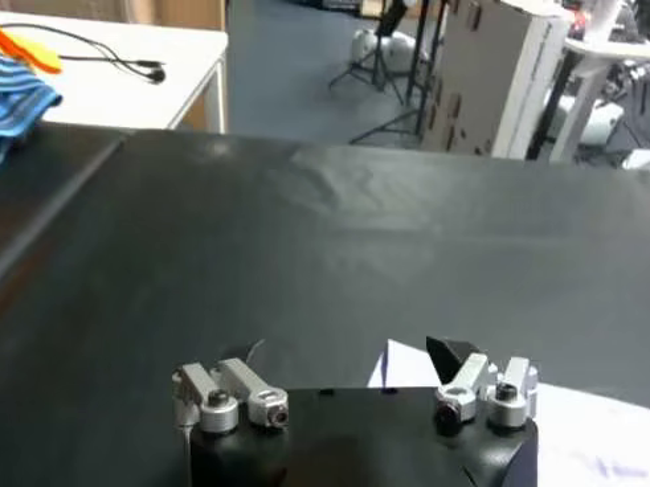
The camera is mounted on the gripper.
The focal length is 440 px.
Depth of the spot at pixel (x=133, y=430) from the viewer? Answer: 253 mm
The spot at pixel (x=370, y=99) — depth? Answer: 3135 mm
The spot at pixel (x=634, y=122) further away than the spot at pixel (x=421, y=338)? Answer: yep
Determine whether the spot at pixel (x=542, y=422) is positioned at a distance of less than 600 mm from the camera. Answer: yep
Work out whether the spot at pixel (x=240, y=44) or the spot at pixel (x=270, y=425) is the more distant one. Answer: the spot at pixel (x=240, y=44)
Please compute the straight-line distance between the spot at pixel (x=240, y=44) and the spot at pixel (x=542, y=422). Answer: 4374 mm
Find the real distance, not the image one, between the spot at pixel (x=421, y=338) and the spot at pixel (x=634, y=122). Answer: 3651 mm
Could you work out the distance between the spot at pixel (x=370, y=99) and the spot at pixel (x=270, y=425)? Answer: 3195 mm
